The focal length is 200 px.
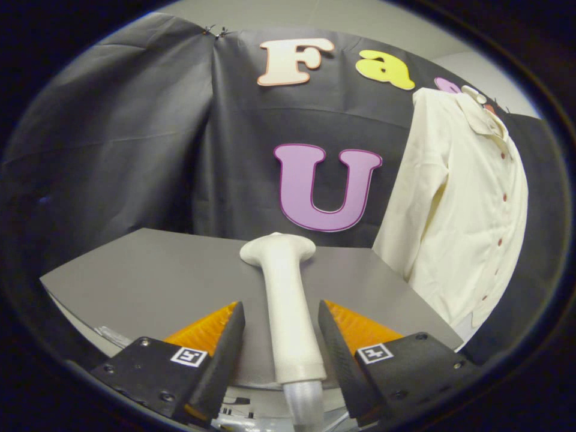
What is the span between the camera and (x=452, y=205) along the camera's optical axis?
20.8cm

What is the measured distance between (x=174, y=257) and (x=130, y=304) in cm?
13.5

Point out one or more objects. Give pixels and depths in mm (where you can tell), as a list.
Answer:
- steamer (288, 300): 152 mm
- cream shirt (461, 198)
- grey table (149, 282): 182 mm

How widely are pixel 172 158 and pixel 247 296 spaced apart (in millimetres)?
418

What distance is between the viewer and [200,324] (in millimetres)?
96

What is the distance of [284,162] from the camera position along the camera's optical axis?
0.566 metres

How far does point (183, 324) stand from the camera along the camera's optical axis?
131mm

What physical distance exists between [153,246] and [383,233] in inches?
15.83

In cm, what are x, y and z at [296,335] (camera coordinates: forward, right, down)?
(11.4, 0.6, 9.6)

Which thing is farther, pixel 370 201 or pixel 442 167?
pixel 370 201

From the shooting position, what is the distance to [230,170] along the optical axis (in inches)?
21.90

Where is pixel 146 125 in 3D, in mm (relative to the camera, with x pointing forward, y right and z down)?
(335, -340, -258)

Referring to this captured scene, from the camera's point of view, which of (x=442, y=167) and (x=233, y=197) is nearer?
(x=442, y=167)

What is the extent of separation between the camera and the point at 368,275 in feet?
0.835

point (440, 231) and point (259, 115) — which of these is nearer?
point (440, 231)

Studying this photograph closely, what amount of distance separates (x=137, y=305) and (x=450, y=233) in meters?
0.404

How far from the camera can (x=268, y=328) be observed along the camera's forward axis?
147 millimetres

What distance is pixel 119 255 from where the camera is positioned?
229mm
